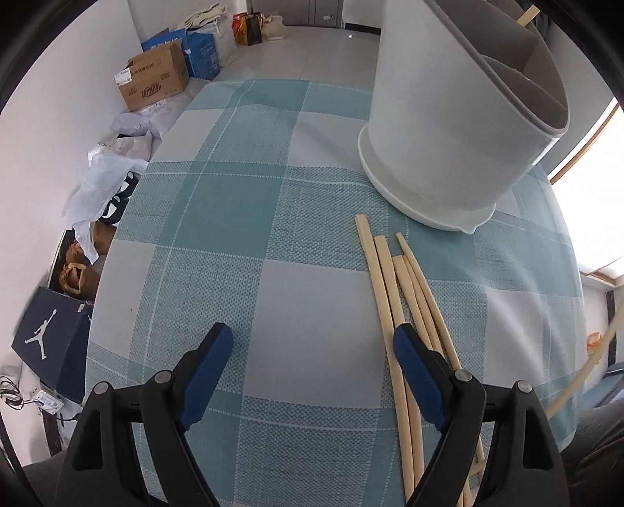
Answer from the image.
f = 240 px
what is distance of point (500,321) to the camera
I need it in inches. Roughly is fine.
5
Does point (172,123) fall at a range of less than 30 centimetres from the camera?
no
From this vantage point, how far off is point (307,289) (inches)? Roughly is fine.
5
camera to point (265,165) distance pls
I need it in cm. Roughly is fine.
16
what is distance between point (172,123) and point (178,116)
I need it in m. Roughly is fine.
0.04
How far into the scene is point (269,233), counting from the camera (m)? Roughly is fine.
0.14
